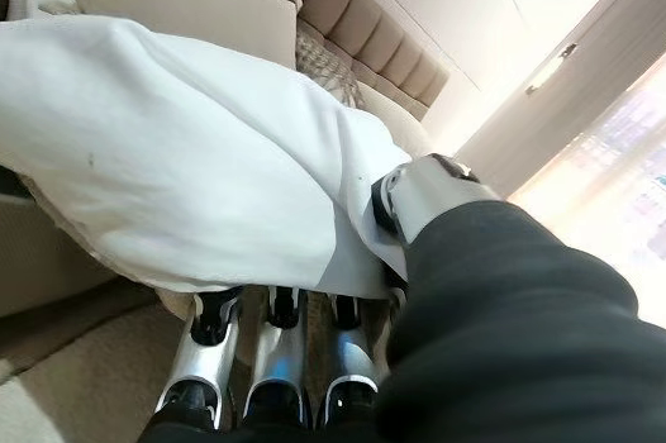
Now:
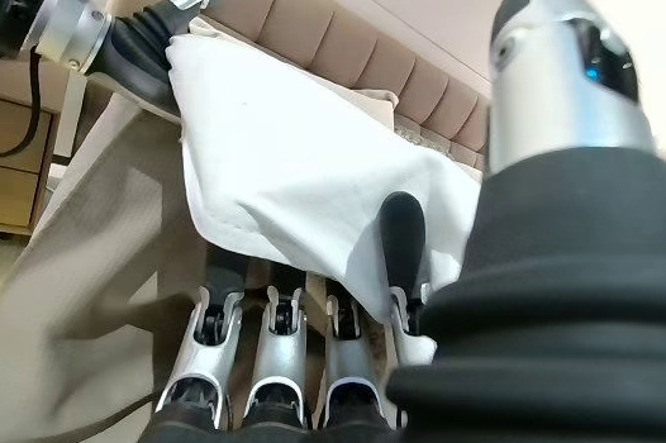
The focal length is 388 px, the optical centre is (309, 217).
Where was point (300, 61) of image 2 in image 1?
out of view
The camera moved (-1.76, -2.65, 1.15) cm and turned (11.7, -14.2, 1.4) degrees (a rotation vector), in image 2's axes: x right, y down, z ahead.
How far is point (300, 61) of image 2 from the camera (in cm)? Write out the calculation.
Same point in image 1: out of view, so can't triangulate
Depth by eye ≈ 121.7 cm
